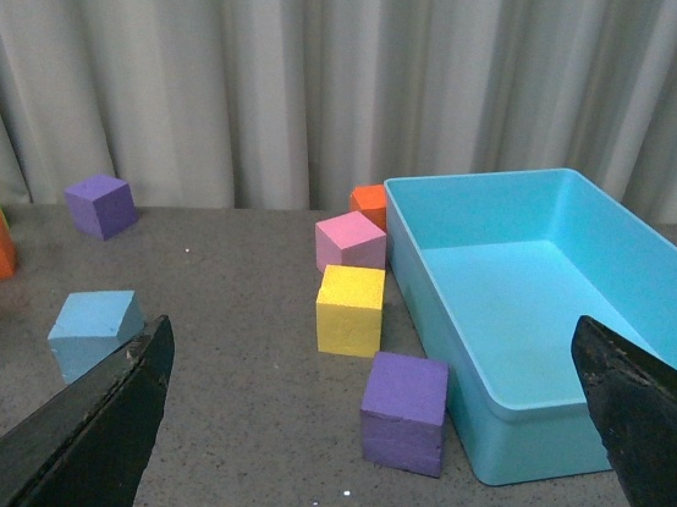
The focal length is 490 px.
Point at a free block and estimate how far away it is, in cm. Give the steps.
Position in the image: (402, 408)
Opposite edges: (398, 469), (407, 357)
Apparent size = √((407 - 398)² + (469 - 357)²) = 112 px
Real size ≈ 8.2 cm
Distance from the camera = focal length × real size / apparent size = 490 × 8.2 / 112 = 35.9 cm
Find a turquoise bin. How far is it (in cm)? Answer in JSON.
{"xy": [502, 257], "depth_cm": 61.0}
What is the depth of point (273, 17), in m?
0.587
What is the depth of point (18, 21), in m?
0.582
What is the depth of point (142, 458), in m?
0.086
